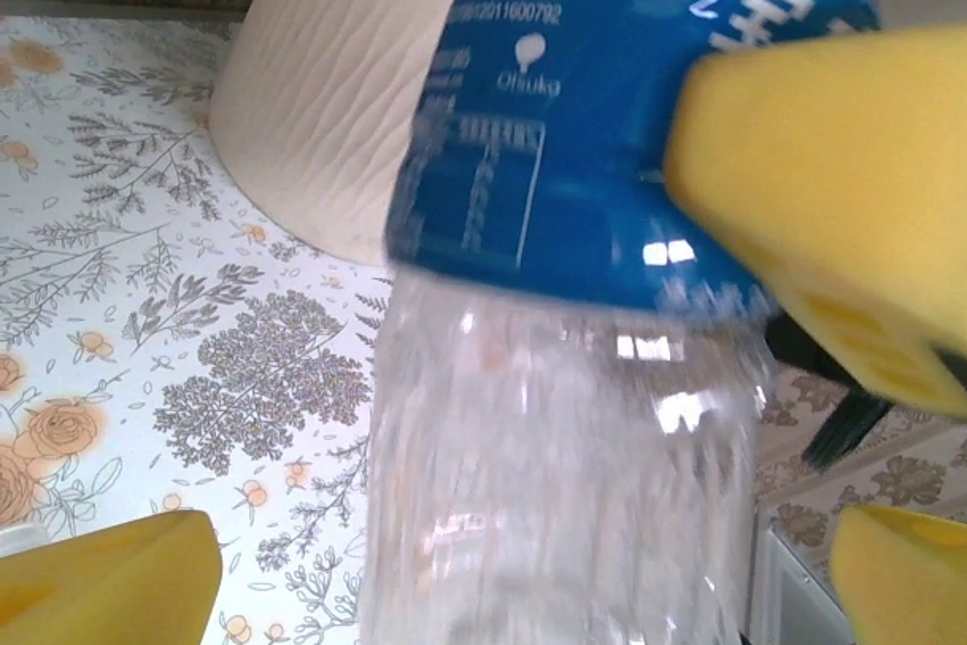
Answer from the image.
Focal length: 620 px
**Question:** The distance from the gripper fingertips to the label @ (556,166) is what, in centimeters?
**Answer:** 5.5 cm

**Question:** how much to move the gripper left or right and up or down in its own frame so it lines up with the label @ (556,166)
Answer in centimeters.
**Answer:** right by 0.4 cm, up by 5.4 cm

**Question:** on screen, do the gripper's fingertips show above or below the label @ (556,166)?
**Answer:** below

